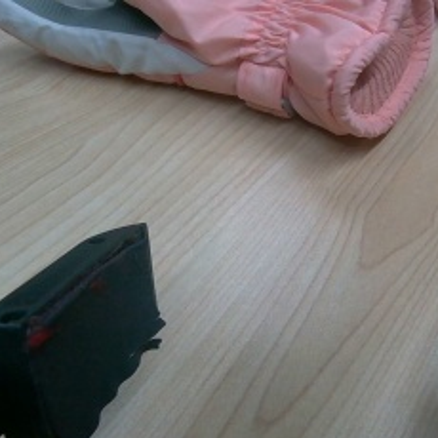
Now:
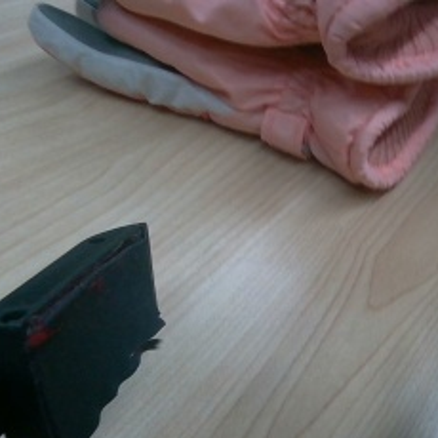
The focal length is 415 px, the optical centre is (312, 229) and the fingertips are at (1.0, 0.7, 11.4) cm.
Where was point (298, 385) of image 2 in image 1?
[290, 352]
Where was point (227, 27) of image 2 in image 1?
out of view
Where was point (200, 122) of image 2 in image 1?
[176, 91]
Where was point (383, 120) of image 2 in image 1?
[364, 57]
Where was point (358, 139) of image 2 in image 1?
[338, 81]
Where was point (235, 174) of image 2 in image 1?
[214, 141]
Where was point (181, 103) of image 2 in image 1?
[152, 68]
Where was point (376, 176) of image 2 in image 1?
[361, 122]
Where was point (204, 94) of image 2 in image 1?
[174, 52]
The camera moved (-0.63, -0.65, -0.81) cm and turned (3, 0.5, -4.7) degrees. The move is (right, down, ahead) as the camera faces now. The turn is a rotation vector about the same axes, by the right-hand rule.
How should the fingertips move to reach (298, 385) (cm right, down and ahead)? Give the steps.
In image 1: (290, 352)
Lens distortion: small
With the camera's turn undone = (290, 352) rotated by (-3, -0.5, 4.7) degrees = (275, 374)
Parallax in x = 275 - 298 = -23 px
Pixels from centre = 275 - 312 = -37 px
Depth = (focal length * move right - pixels from centre * move ahead) / parallax = (415 * (-0.63) - (-37) * (-0.81)) / (-23) = (-261.45 - 29.97) / (-23) = -291.42 / (-23) = 12.7 cm
Right of the camera = (x - centre x) * depth / focal length = (298 - 312) * 12.7 / 415 = -0.4 cm
Down from the camera = (y - centre y) * depth / focal length = (385 - 229) * 12.7 / 415 = 4.8 cm
Offset = (right, down, depth) - fingertips = (-0.4, 4.8, 12.7) - (1.0, 0.7, 11.4) = (-1.4, 4.1, 1.3) cm
If I closed now, would that point be between the fingertips? no
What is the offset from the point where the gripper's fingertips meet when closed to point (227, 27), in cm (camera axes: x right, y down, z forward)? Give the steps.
In image 1: out of view, so can't triangulate
Estimated depth ≈ 17.2 cm
Right of the camera = (x - centre x) * depth / focal length = (227 - 312) * 17.2 / 415 = -3.5 cm
Down from the camera = (y - centre y) * depth / focal length = (27 - 229) * 17.2 / 415 = -8.4 cm
Offset = (right, down, depth) - fingertips = (-3.5, -8.4, 17.2) - (1.0, 0.7, 11.4) = (-4.5, -9.1, 5.8) cm
If I closed now, would that point be between the fingertips? no
